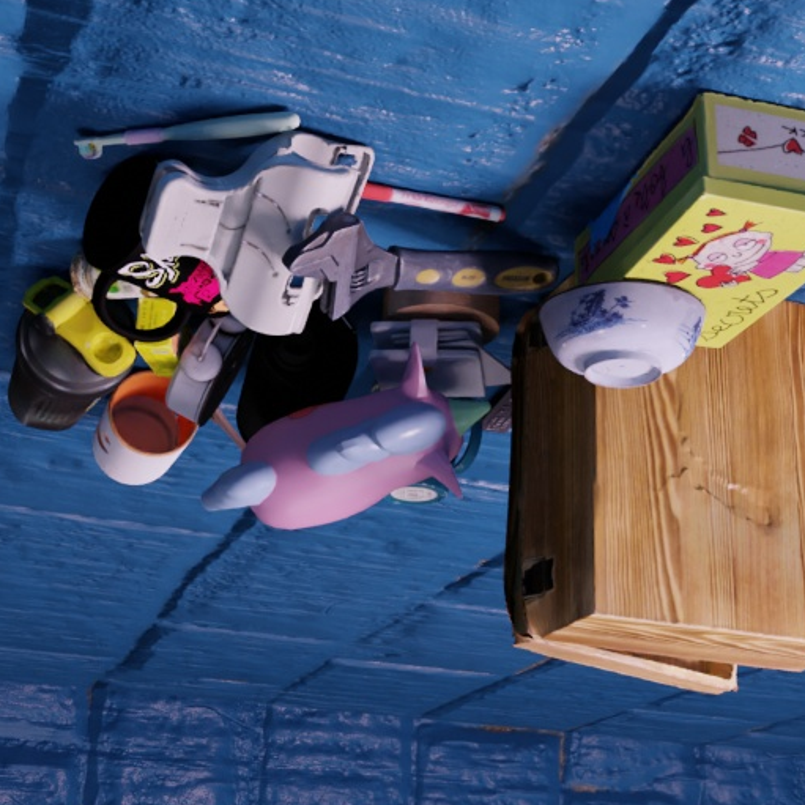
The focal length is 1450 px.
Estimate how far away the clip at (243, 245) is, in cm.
92.0
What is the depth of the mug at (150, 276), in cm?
99.1
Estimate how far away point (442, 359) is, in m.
1.14
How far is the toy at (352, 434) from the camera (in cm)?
111.8
